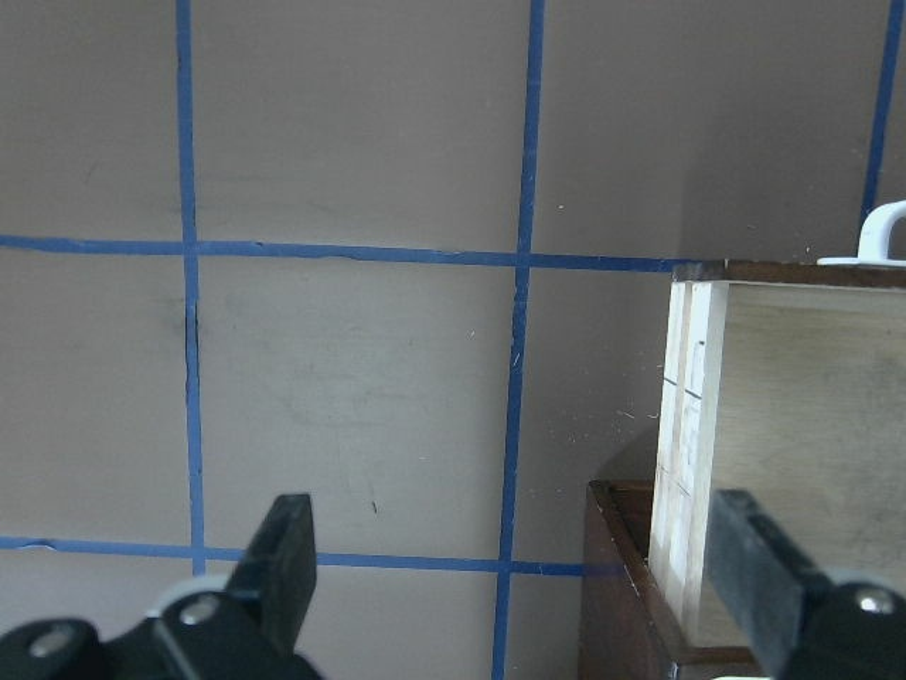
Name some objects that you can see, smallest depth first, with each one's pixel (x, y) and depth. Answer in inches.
- brown wooden drawer box: [784, 384]; 14.3 in
- brown wooden drawer box: [629, 631]; 14.7 in

